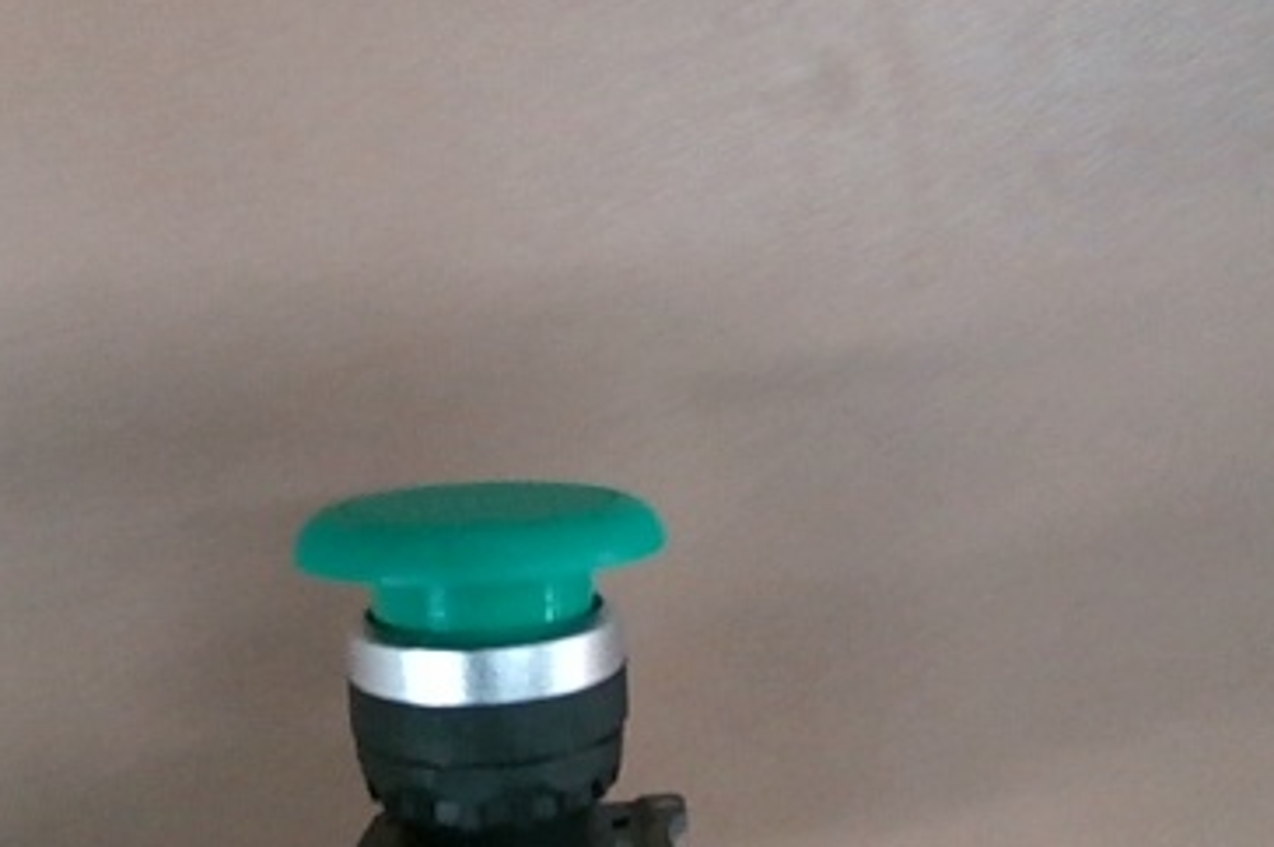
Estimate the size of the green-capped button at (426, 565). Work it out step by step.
True size ≈ 3.3 cm
Edge pixels: (299, 565), (617, 565)
Apparent size = 617 − 299 = 318 px
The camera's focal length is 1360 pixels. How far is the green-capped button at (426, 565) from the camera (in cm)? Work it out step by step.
Distance = focal length × true size / apparent size = 1360 × 3.3 / 318 = 14.1 cm
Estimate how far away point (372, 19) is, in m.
0.207
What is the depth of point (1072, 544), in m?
0.223
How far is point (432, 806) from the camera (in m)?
0.136
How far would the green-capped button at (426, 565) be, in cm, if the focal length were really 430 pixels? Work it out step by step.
Distance = focal length × true size / apparent size = 430 × 3.3 / 318 = 4.5 cm
